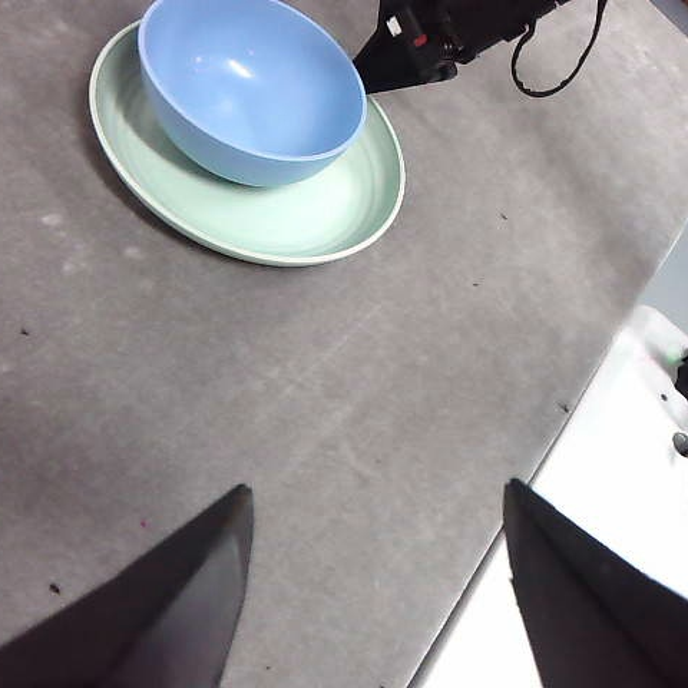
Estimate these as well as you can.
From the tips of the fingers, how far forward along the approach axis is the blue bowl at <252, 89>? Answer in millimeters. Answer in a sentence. Measured along the approach axis, the fingertips are short of the blue bowl at <252, 89> by 376 millimeters.
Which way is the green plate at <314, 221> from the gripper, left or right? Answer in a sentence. In this image, the green plate at <314, 221> sits on the gripper's left.
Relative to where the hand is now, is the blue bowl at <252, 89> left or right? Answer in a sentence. With respect to the fingers, the blue bowl at <252, 89> is located on the left.
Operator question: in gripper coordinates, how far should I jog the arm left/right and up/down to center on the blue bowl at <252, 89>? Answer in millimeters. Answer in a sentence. Move the gripper 89 millimeters to the left and 78 millimeters up.
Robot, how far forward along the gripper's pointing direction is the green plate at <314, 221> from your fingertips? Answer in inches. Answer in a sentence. Along the gripper's pointing direction, the green plate at <314, 221> lies ahead of the fingertips by 12.6 inches.
